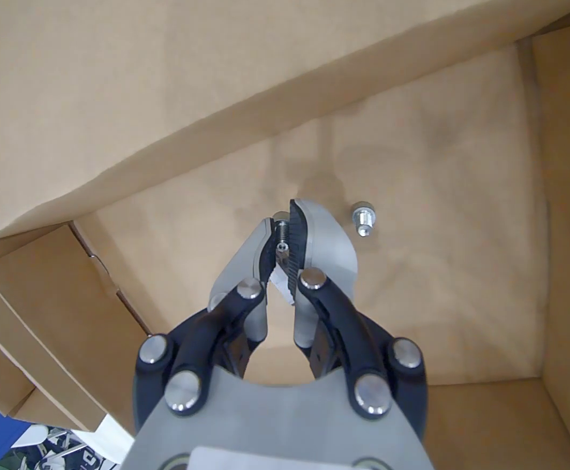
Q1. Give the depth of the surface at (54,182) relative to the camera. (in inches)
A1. Roughly 3.9 in from the viewpoint.

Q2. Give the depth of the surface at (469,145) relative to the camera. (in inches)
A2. Roughly 4.5 in from the viewpoint.

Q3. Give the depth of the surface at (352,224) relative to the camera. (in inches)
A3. Roughly 5.7 in from the viewpoint.

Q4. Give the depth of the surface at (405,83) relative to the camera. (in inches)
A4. Roughly 4.3 in from the viewpoint.

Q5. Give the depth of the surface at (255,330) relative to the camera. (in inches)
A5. Roughly 3.6 in from the viewpoint.

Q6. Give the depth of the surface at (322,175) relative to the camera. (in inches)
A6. Roughly 5.3 in from the viewpoint.

